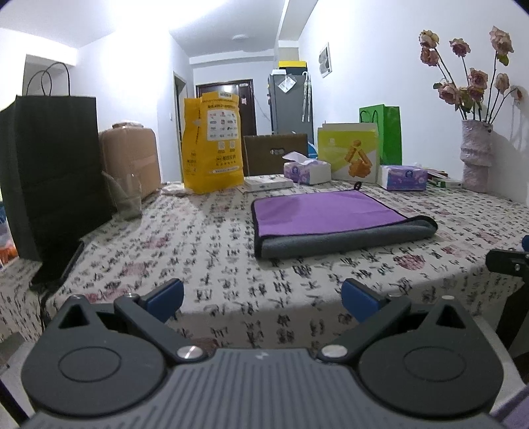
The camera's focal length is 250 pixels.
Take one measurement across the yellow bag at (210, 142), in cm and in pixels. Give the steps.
Real size: about 19.1 cm
Edges: (181, 144), (241, 140)
Apparent size = sqrt((241 - 181)^2 + (144 - 140)^2) = 60 px
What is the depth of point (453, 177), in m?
0.818
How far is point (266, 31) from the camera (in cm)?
314.7
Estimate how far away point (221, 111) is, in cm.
67.0
